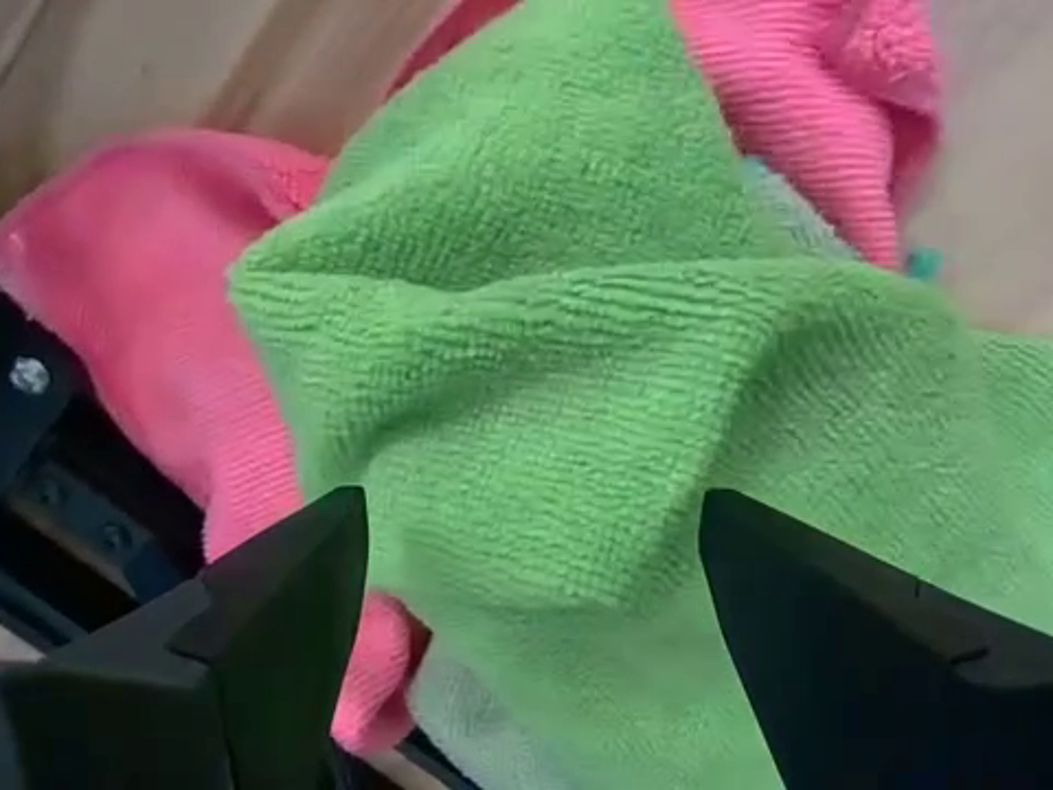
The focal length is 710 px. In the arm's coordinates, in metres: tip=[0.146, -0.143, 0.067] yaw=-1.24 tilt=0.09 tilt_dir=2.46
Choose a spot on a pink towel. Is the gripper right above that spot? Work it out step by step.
Pink towel: pixel (817, 66)
Where the gripper would land: (544, 508)
Gap right in the picture ≈ 0.052 m
Gap up in the picture ≈ 0.067 m
Picture right, in the arm's axes = (cos(yaw), sin(yaw)) = (cos(-1.24), sin(-1.24)) = (0.325, -0.946)
Picture up, in the arm's axes = (-sin(yaw), cos(yaw)) = (0.946, 0.325)
Move = gap right × picture right + gap up × picture up = 0.052 × (0.325, -0.946) + 0.067 × (0.946, 0.325) = (0.080, -0.027) m
Goal = tip + move = (0.146, -0.143) + (0.080, -0.027) = (0.226, -0.170) m
Length of the move = √(0.080² + (-0.027)²) = 0.084 m
Lined up (within 0.02 m)? 0.084 ≥ 0.02, so no
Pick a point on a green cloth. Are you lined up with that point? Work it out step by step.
Green cloth: pixel (569, 350)
Where the gripper would land: (544, 508)
Gap right in the picture ≈ 0.003 m
Gap up in the picture ≈ 0.024 m
Picture right, in the arm's axes = (cos(yaw), sin(yaw)) = (cos(-1.24), sin(-1.24)) = (0.325, -0.946)
Picture up, in the arm's axes = (-sin(yaw), cos(yaw)) = (0.946, 0.325)
Move = gap right × picture right + gap up × picture up = 0.003 × (0.325, -0.946) + 0.024 × (0.946, 0.325) = (0.024, 0.005) m
Goal = tip + move = (0.146, -0.143) + (0.024, 0.005) = (0.170, -0.138) m
Length of the move = √(0.024² + 0.005²) = 0.025 m
Lined up (within 0.02 m)? 0.025 ≥ 0.02, so no
